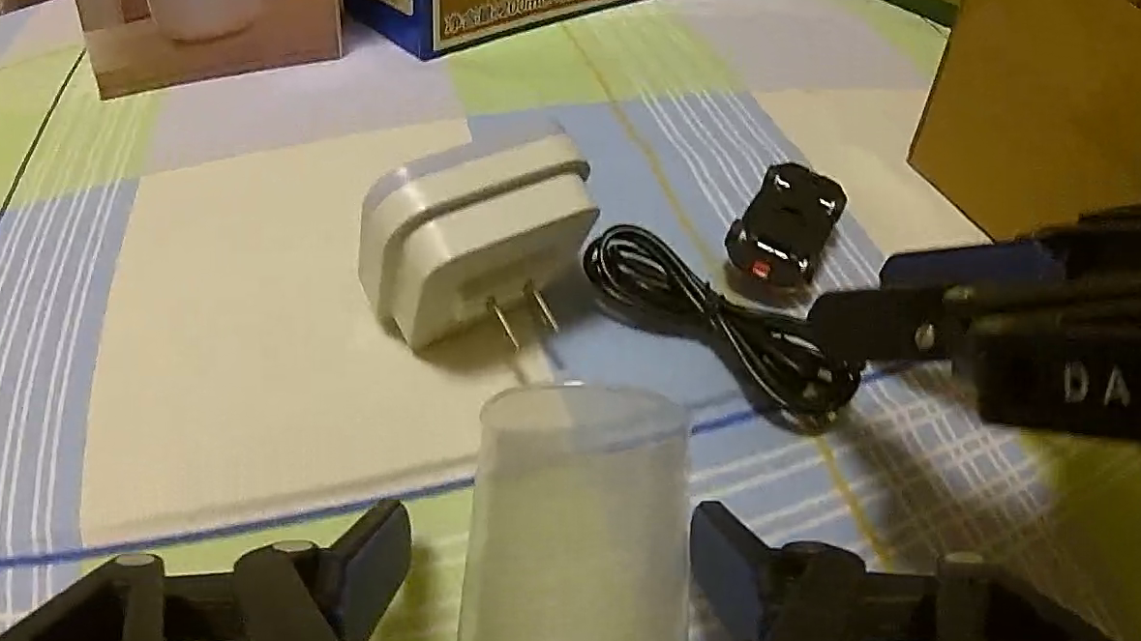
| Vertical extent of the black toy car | 2.1 cm |
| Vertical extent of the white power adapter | 6.0 cm |
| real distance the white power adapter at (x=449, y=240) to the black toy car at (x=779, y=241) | 11.9 cm |
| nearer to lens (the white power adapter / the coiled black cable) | the white power adapter |
